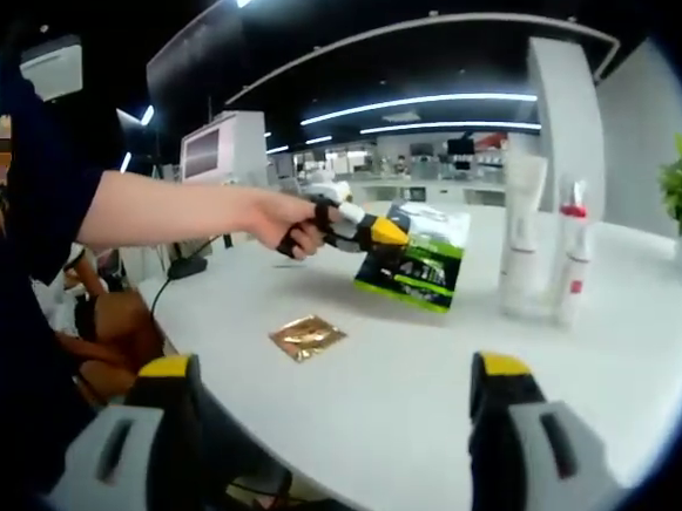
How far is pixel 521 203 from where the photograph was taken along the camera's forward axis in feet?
0.751

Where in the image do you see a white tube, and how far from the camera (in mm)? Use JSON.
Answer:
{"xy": [522, 233], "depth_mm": 203}

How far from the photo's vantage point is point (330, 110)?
4241mm

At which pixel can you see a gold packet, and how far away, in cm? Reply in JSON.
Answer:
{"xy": [306, 338], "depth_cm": 24.9}

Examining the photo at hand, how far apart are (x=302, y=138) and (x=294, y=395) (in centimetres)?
528.9

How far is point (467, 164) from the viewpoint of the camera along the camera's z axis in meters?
4.081

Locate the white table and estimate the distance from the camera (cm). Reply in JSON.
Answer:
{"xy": [452, 383], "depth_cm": 16.8}

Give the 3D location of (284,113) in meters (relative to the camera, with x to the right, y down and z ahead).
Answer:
(-1.145, -2.942, 4.370)

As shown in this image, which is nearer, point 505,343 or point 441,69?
point 505,343

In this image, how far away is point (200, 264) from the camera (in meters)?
0.472

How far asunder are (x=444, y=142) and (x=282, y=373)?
5032 mm

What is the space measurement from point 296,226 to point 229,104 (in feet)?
15.887

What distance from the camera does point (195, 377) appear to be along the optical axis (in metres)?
0.085

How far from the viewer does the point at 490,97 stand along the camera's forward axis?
3128 millimetres

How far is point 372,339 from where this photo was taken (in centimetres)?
24.0

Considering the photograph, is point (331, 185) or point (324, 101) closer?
point (331, 185)

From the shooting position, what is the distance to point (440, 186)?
2231 millimetres

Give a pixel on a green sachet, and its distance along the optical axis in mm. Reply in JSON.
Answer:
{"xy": [417, 266], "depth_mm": 278}

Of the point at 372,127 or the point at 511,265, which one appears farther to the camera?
the point at 372,127

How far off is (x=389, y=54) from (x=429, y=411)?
12.348 feet

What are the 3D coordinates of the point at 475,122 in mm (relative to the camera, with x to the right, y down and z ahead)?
(2724, -2641, 3850)
